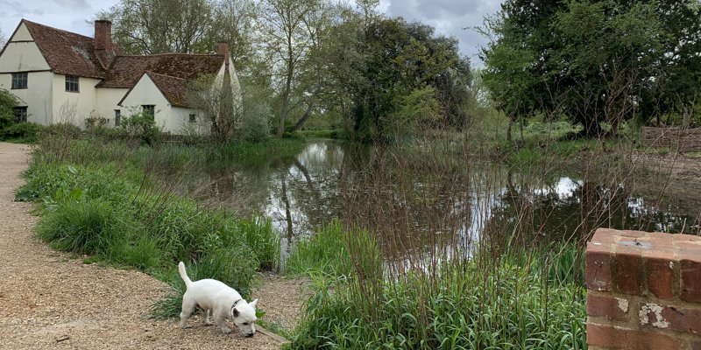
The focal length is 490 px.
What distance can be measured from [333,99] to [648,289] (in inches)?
1728

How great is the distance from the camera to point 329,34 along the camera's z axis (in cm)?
3897

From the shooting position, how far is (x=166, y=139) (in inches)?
1078

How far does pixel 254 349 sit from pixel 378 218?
159 centimetres

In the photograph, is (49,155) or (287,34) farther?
(287,34)

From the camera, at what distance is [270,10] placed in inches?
1484

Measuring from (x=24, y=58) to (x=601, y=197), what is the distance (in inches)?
1509

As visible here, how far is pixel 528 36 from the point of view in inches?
1176

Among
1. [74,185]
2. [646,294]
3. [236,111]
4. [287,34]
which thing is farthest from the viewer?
[287,34]

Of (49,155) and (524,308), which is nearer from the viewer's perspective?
(524,308)

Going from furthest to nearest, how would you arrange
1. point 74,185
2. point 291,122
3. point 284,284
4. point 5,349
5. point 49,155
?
point 291,122 → point 49,155 → point 74,185 → point 284,284 → point 5,349

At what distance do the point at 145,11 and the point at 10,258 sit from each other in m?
40.6

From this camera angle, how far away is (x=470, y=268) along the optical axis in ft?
15.1

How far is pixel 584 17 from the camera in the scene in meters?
25.7

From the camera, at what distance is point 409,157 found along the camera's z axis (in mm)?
6371

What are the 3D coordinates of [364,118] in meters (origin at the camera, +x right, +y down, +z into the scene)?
(1.30, -5.08, 43.66)

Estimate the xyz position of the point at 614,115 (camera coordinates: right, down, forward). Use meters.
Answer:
(2.52, -0.56, 4.64)

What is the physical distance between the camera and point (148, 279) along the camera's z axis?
5961 millimetres

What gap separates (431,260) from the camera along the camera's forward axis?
4375mm

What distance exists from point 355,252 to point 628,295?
9.91 feet

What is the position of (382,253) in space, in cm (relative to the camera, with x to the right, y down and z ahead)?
(30, 75, 462)

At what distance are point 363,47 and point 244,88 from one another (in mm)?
14753

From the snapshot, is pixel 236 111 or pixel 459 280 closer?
pixel 459 280
